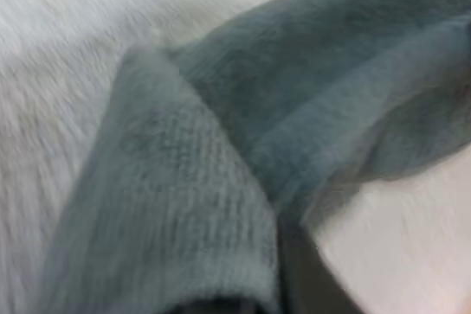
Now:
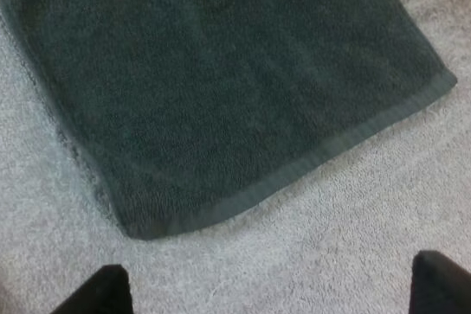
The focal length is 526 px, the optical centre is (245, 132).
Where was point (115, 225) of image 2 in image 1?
out of view
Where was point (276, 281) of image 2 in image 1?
out of view
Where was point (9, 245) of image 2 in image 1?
out of view
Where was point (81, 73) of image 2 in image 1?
out of view
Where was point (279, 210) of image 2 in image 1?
out of view
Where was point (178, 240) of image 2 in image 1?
out of view
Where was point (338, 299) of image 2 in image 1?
out of view
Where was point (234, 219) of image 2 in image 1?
out of view
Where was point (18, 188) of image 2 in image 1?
out of view
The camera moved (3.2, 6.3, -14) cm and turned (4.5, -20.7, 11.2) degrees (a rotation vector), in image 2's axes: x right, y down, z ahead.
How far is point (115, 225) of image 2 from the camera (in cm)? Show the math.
Match in image 1: out of view, so can't triangulate
Estimated depth ≈ 27.5 cm
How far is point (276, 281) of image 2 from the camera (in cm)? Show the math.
Match in image 1: out of view, so can't triangulate
Estimated depth ≈ 29.0 cm
